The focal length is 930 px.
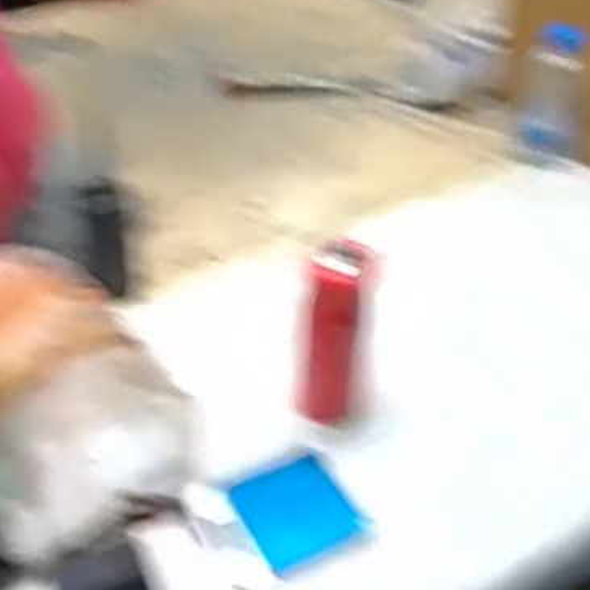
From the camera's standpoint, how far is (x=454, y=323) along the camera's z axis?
100.6 centimetres

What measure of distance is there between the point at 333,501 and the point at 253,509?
69 millimetres

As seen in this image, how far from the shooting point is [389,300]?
1.023 metres

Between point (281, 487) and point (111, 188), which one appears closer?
point (281, 487)

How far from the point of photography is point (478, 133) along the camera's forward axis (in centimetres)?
132.5

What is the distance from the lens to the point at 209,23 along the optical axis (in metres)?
1.529

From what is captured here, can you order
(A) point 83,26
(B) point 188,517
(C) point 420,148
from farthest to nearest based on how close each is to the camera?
(A) point 83,26, (C) point 420,148, (B) point 188,517

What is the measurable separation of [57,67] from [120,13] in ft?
0.857

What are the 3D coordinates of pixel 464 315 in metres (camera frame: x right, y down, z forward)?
(0.188, 0.023, 1.016)

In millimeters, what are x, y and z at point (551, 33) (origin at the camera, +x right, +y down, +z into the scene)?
(312, -316, 1123)

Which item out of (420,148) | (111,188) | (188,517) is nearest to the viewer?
(188,517)

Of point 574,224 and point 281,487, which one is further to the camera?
point 574,224

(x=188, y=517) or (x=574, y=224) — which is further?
(x=574, y=224)

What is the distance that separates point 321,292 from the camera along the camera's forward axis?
79.7cm

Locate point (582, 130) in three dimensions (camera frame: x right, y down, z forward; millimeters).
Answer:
(393, -223, 1257)

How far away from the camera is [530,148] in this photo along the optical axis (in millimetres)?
1270

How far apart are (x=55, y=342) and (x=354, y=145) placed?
662mm

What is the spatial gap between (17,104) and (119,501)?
37.5 cm

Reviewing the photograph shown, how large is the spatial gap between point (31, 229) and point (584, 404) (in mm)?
650

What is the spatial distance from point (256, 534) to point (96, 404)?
172mm

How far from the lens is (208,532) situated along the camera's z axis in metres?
0.764

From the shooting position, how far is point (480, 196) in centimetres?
114.9

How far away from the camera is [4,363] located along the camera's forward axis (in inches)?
30.55
